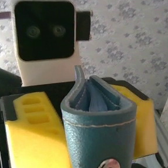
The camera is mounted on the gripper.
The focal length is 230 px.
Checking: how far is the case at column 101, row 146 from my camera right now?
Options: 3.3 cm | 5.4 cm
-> 5.4 cm
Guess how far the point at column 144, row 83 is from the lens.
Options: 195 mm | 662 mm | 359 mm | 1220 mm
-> 662 mm
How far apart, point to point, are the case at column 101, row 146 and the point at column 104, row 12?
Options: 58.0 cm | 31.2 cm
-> 58.0 cm
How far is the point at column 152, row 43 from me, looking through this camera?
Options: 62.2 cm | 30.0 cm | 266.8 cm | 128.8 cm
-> 62.2 cm
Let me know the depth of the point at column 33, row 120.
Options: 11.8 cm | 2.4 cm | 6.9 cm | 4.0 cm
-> 11.8 cm
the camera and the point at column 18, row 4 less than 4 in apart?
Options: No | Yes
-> No
